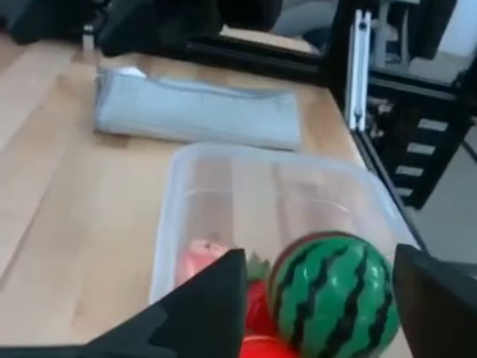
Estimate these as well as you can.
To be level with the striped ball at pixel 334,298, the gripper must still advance 5 cm.
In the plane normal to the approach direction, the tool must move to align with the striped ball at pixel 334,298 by 1 cm right and 5 cm down.
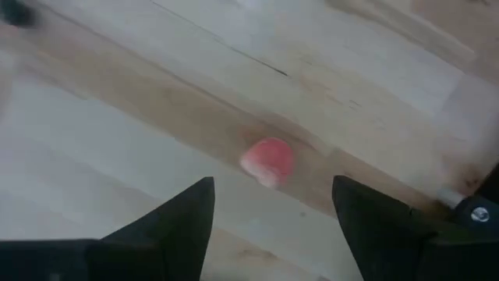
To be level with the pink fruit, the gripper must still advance 4 cm.
